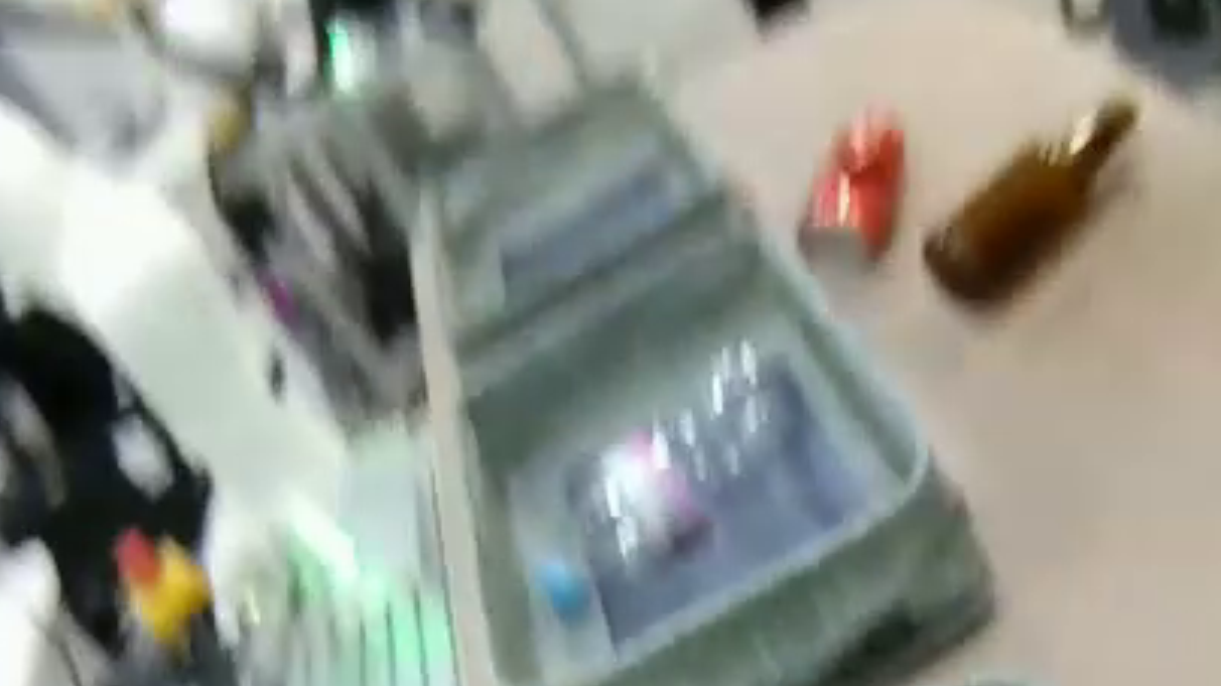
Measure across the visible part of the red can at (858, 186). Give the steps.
Actual size ~ 5.8 cm
Opposite edges: (816, 174), (900, 198)
Size in the image = sqrt((900 - 816)**2 + (198 - 174)**2) = 87 px
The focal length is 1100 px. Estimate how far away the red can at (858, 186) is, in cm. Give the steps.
Distance = focal length * actual size / size in the image = 1100 * 5.8 / 87 = 73.3 cm
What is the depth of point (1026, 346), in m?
0.58
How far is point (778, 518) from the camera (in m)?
0.58
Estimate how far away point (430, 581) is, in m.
0.94
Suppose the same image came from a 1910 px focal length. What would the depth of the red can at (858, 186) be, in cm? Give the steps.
Distance = focal length * actual size / size in the image = 1910 * 5.8 / 87 = 127.3 cm
